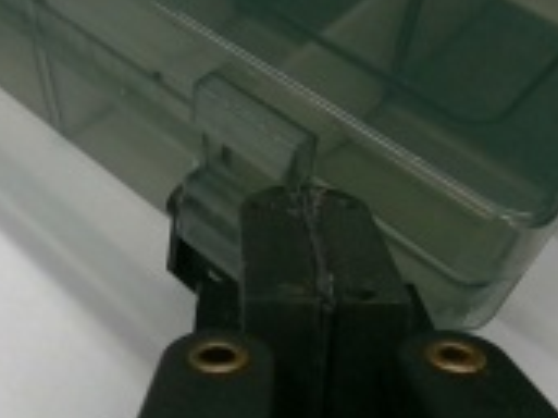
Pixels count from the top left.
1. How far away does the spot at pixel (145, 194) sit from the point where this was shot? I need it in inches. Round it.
6 inches.
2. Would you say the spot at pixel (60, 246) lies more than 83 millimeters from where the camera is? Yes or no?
Yes.
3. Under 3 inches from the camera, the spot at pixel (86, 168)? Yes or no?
No.
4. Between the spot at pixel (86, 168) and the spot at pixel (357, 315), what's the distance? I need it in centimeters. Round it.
10 centimeters.
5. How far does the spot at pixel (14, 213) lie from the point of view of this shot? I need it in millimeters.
149 millimeters.
